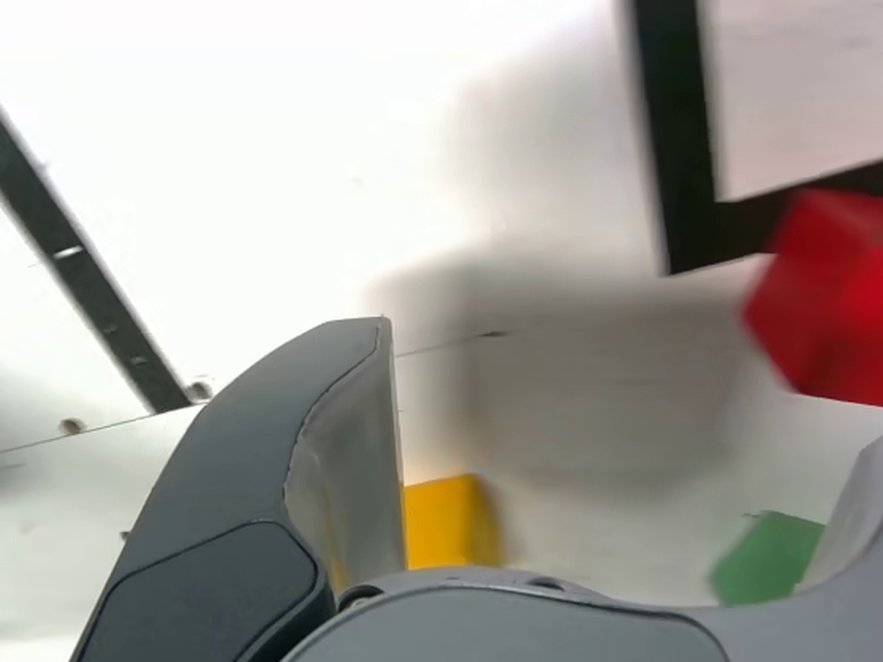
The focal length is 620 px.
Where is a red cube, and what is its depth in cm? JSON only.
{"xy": [820, 312], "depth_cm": 14.6}
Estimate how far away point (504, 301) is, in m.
0.194
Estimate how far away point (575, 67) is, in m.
0.154
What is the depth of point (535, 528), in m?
0.248
